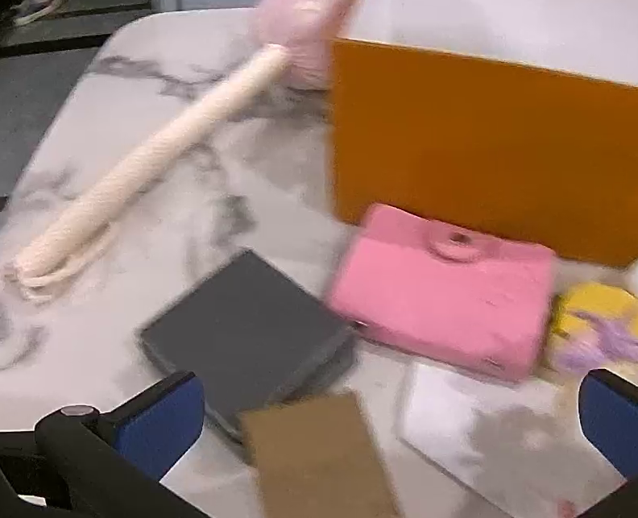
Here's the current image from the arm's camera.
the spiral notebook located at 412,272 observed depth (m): not in this picture
cluttered marble tabletop position in the image: 89,145
brown card (x, y): 323,467
